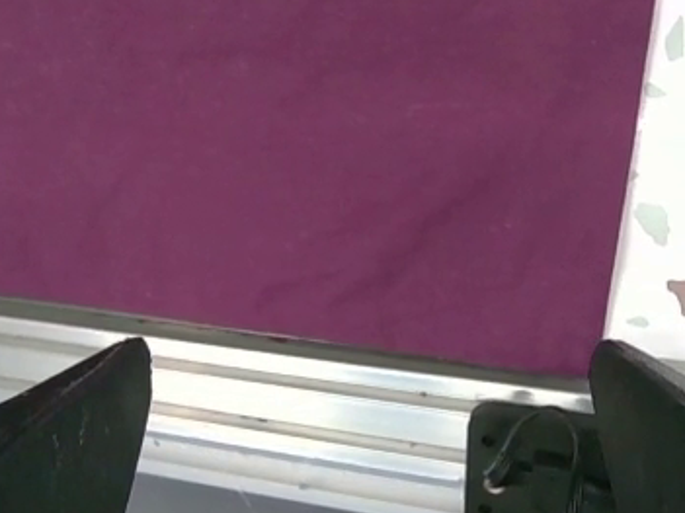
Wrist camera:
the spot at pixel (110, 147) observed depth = 14 inches
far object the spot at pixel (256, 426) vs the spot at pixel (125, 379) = The spot at pixel (256, 426)
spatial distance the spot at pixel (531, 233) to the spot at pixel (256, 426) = 7 inches
